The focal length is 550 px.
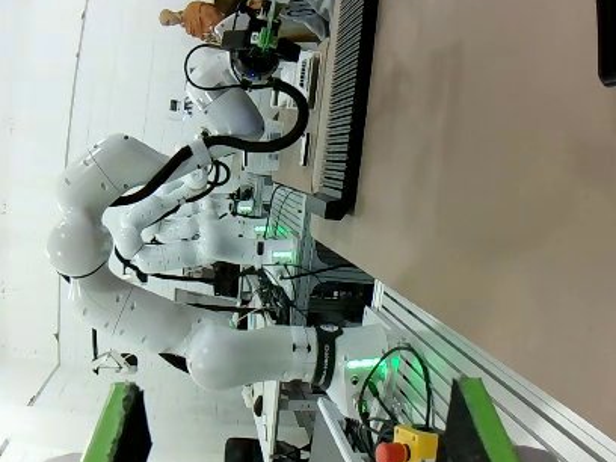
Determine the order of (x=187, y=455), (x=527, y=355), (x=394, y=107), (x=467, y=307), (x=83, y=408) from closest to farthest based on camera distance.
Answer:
(x=527, y=355) → (x=467, y=307) → (x=394, y=107) → (x=187, y=455) → (x=83, y=408)

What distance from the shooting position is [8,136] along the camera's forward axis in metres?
4.840

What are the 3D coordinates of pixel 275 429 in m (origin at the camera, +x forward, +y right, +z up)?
(2.301, -0.139, -0.882)

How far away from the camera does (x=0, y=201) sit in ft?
16.241

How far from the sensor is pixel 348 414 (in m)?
1.055

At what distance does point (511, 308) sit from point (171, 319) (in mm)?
684

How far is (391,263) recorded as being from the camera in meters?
0.710

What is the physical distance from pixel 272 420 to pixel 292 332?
54.79 inches

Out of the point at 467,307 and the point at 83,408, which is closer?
the point at 467,307

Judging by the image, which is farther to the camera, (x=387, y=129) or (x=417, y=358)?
(x=417, y=358)

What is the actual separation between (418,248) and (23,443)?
437.1cm

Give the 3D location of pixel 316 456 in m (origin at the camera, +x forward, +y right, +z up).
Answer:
(1.278, 0.025, -0.563)

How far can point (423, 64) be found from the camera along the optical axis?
0.654m

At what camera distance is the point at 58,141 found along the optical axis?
16.410 ft

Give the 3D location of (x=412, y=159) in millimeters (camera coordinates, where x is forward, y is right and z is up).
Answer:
(671, 132, 90)

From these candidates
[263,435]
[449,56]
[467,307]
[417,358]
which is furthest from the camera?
[263,435]

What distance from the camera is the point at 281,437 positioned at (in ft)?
10.461

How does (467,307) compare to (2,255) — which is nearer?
(467,307)

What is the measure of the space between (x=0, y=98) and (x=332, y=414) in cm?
502.0

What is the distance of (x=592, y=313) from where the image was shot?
32.2 cm

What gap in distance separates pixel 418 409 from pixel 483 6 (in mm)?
664

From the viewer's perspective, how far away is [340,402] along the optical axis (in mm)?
1051

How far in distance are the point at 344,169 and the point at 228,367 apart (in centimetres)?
41.6
